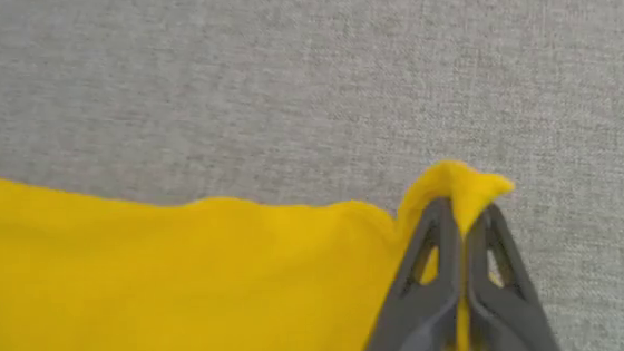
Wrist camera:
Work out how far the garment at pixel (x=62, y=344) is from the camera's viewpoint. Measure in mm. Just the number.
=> 140
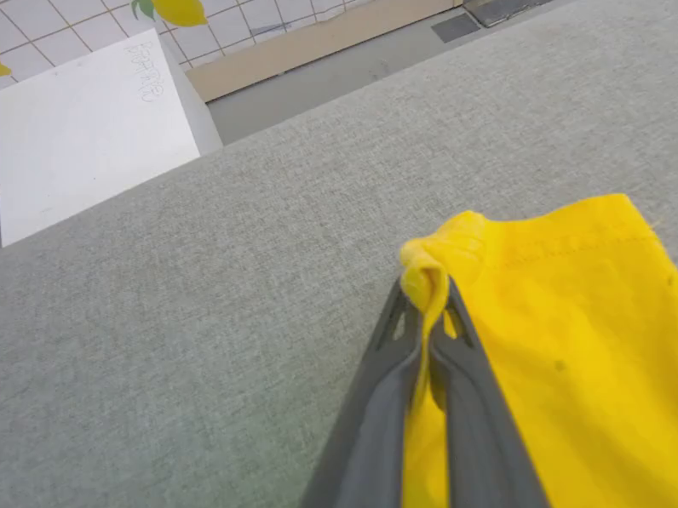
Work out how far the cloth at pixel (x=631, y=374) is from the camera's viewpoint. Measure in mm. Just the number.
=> 106
